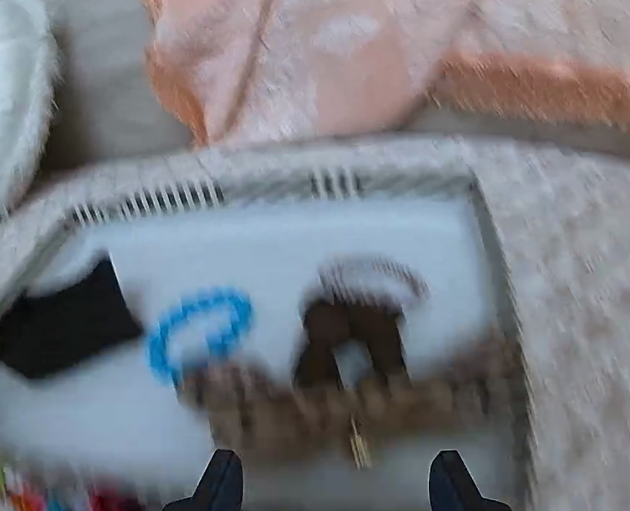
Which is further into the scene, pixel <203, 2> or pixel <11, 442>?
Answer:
pixel <203, 2>
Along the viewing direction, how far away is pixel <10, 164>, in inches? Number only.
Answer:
17.8
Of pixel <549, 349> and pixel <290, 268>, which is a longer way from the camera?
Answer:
pixel <290, 268>
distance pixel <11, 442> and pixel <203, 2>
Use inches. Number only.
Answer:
16.4
